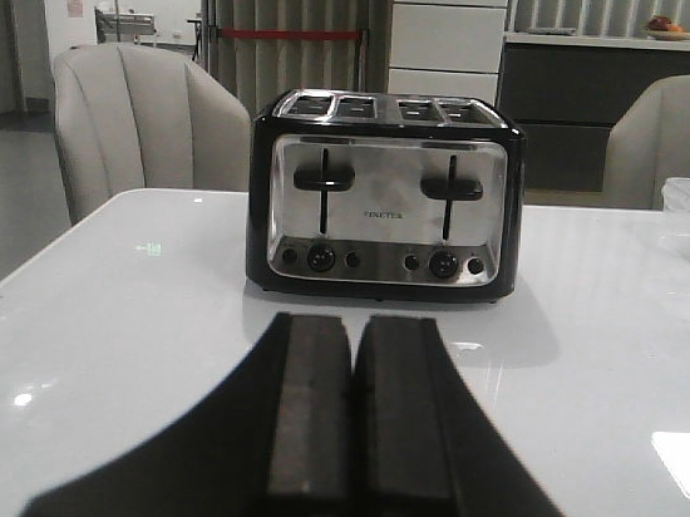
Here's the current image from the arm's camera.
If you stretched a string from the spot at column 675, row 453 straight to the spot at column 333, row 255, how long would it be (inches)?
12.3 in

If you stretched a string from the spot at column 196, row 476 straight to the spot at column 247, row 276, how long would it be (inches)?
23.1 in

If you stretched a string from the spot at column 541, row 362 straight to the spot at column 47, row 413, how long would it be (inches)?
14.8 in

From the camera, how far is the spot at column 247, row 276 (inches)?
25.7 in

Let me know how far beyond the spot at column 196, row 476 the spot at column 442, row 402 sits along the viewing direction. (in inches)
0.8 in

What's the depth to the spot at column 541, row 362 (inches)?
20.4 in

